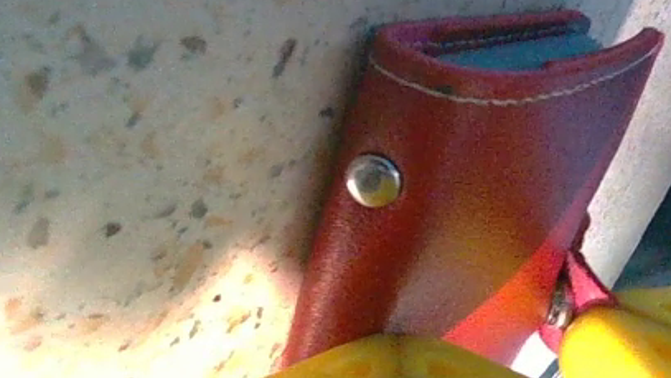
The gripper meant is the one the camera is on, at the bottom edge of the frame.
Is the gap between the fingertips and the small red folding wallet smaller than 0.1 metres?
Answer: yes
